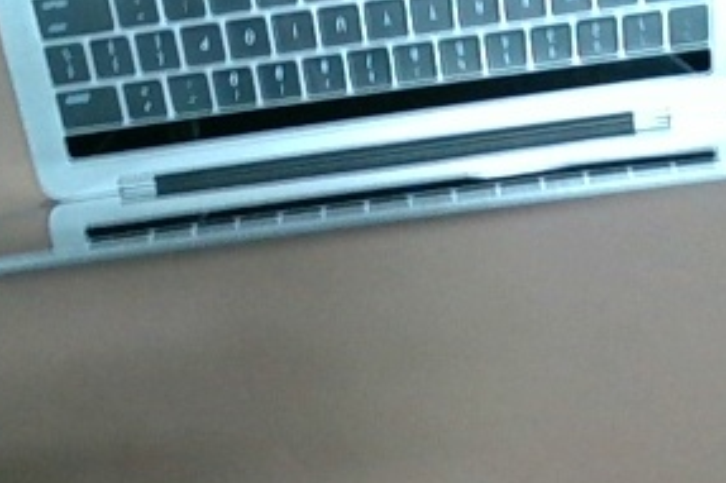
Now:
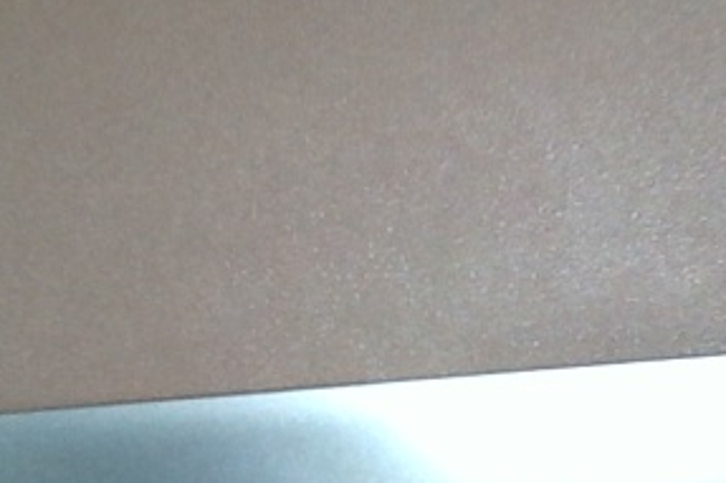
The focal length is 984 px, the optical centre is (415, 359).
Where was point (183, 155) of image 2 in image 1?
out of view
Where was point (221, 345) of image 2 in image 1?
out of view
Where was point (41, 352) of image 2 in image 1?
out of view
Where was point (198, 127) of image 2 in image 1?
out of view
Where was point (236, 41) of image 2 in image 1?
out of view
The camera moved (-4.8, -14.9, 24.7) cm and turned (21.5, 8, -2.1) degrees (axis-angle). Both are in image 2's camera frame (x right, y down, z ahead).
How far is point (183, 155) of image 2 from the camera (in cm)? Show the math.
In image 1: out of view, so can't triangulate
Depth by eye: about 17.1 cm
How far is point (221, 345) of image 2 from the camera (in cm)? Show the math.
In image 1: out of view, so can't triangulate
Depth by eye: about 17.1 cm
